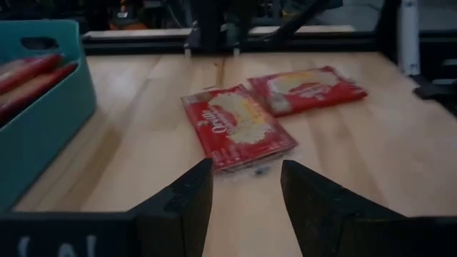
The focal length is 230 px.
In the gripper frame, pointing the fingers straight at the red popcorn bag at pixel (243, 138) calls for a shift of 0.006 meters to the right and 0.048 meters down.
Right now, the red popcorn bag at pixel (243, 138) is 0.169 meters from the gripper tips.
